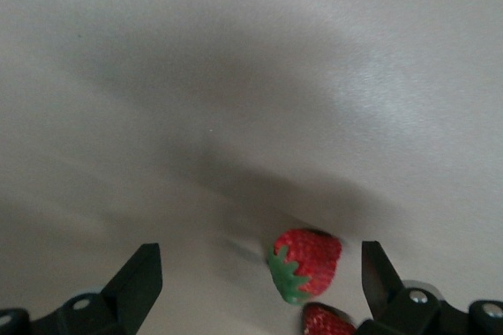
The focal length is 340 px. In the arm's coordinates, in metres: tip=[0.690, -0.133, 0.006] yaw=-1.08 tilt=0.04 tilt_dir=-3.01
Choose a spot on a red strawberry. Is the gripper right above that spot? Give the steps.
Red strawberry: at (322, 320)
Spot straight below the gripper: (263, 240)
Error right in the picture ~ 0.030 m
Error up in the picture ~ -0.039 m
Picture right, in the arm's axes = (cos(yaw), sin(yaw)) = (cos(-1.08), sin(-1.08)) = (0.471, -0.882)
Picture up, in the arm's axes = (-sin(yaw), cos(yaw)) = (0.882, 0.471)
Move = error right * picture right + error up * picture up = 0.030 * (0.471, -0.882) + (-0.039) * (0.882, 0.471) = (-0.020, -0.045) m
Target = tip + move = (0.690, -0.133) + (-0.020, -0.045) = (0.670, -0.178) m
Length of the move = sqrt((-0.020)**2 + (-0.045)**2) = 0.049 m
Lined up (within 0.02 m)? 0.049 >= 0.02, so no
